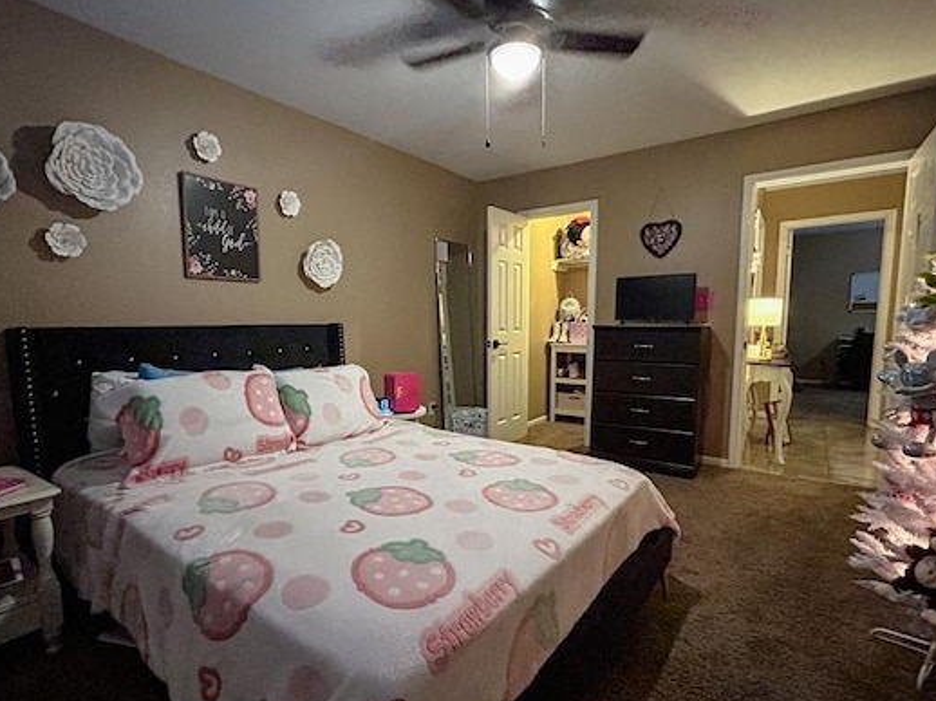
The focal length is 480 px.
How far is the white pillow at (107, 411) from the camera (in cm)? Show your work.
Edge pixels: (115, 370), (110, 450)
Actual size ≈ 34.1 cm
Size in pixels = sqrt((115 - 110)^2 + (450 - 370)^2) = 80 px
Depth = focal length * actual size / size in pixels = 480 * 34.1 / 80 = 204.6 cm
